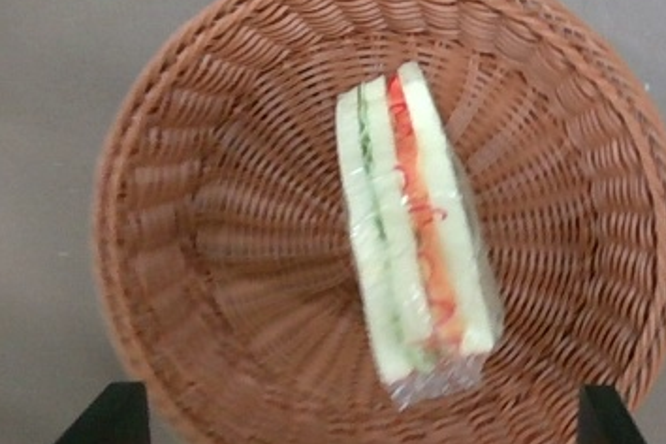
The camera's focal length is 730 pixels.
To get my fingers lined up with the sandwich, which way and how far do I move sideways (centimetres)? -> Right: 1.0 cm
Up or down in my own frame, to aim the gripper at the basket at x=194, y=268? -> Down
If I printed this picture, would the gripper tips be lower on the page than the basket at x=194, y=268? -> Yes
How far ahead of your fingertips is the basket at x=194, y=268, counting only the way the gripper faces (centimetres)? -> ~23.6 cm
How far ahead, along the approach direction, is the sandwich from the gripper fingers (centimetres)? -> ~14.3 cm
